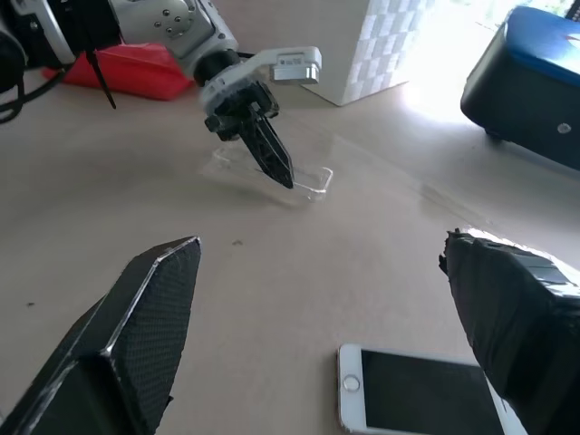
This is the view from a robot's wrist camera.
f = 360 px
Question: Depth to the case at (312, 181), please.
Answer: 37.6 cm.

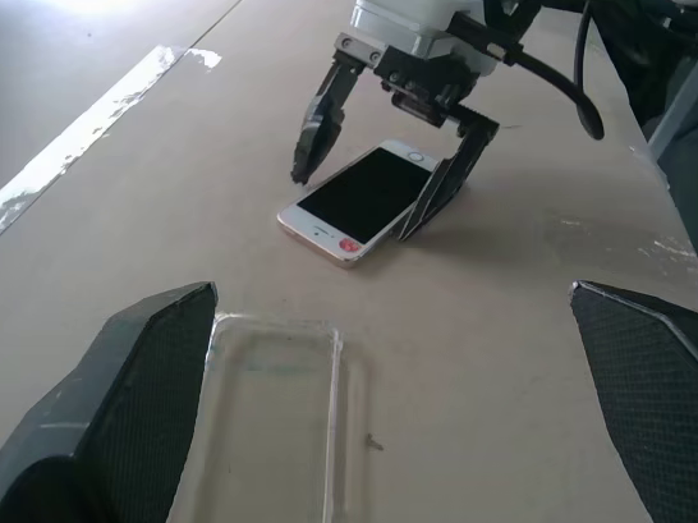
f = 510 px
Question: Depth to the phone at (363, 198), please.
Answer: 29.9 cm.

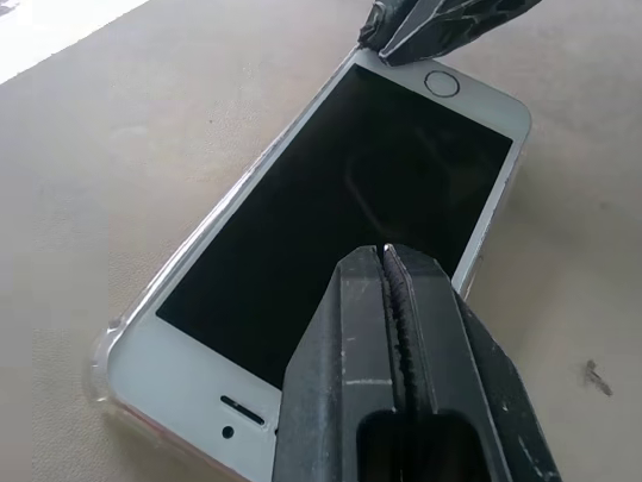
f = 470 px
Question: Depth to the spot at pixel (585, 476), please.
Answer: 9.0 cm.

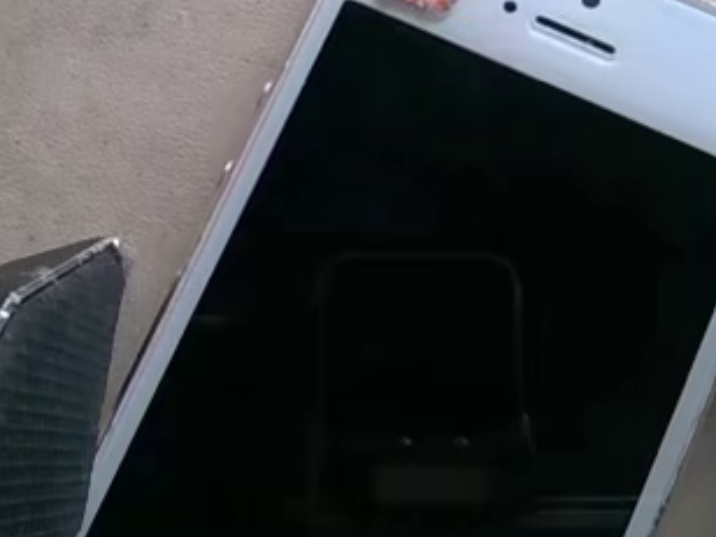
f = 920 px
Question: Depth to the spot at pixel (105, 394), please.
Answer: 10.7 cm.

